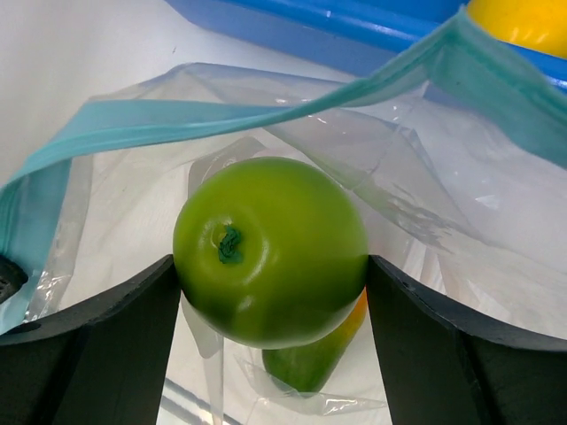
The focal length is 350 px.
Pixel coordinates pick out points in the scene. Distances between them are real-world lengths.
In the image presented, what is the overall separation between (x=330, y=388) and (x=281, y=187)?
0.735ft

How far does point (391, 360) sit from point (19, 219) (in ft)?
1.16

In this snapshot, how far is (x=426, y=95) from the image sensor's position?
264 mm

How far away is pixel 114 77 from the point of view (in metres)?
0.33

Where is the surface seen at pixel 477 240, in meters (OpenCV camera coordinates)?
(0.148, 0.019, 0.263)

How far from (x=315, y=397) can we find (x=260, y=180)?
23.2 centimetres

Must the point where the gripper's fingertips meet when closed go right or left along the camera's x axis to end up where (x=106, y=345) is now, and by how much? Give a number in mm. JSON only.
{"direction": "left", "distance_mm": 37}

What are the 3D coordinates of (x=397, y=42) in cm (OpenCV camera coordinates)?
(5.4, -8.1, 16.2)

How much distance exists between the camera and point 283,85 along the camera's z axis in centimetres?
29.8

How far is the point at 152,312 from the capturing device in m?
0.11

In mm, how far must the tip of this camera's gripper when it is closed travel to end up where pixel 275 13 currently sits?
128

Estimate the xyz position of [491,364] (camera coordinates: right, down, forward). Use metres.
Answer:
(0.037, 0.026, 0.060)

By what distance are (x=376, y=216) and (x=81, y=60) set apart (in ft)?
1.04

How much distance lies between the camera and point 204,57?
0.31m

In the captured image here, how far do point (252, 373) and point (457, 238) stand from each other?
20.0cm

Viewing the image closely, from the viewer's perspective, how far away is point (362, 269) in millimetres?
131

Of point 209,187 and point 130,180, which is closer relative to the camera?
point 209,187

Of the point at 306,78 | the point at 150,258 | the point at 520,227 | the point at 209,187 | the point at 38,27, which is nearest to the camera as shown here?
the point at 209,187

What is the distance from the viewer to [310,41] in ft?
0.77

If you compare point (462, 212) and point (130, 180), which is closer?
point (462, 212)

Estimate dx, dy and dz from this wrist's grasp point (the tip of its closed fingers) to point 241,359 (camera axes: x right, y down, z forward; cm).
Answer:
(-3.2, 10.4, 14.7)

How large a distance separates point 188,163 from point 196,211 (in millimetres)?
198

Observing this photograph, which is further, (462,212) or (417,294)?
(462,212)

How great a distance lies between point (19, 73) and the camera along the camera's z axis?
13.74 inches

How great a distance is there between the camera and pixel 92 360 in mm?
73

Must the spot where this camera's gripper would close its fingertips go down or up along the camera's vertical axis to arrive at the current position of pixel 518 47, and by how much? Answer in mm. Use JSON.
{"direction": "up", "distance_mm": 94}

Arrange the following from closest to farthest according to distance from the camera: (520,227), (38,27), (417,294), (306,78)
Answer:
(417,294)
(520,227)
(306,78)
(38,27)
